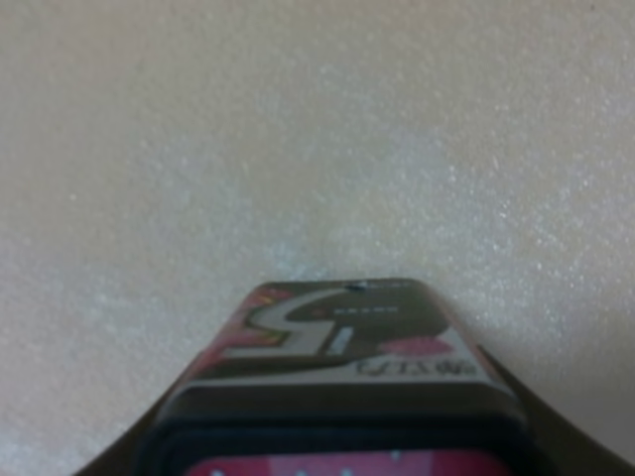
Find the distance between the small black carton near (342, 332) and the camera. 10.3 centimetres.
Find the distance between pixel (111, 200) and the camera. 13.1 centimetres.
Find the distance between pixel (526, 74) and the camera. 13.4 centimetres.
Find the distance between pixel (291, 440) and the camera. 7.4 centimetres.
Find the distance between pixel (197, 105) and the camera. 12.9 centimetres.
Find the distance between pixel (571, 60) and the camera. 13.4 centimetres.
